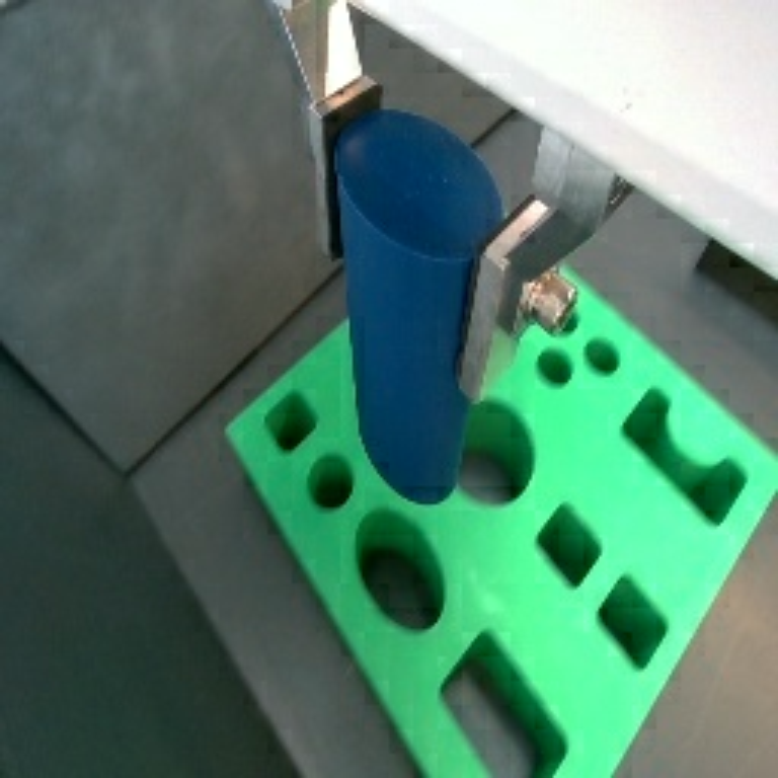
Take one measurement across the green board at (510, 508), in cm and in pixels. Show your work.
Actual size: about 22.9 cm
Opposite edges: (360, 659), (663, 356)
Size in the image = sqrt((663 - 360)^2 + (659 - 356)^2) = 429 px
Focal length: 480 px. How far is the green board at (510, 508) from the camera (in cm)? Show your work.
Distance = focal length * actual size / size in the image = 480 * 22.9 / 429 = 25.6 cm
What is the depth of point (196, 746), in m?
0.204
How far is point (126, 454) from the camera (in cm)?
32.3
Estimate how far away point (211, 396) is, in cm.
35.3
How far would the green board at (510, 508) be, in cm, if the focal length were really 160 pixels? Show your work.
Distance = focal length * actual size / size in the image = 160 * 22.9 / 429 = 8.5 cm
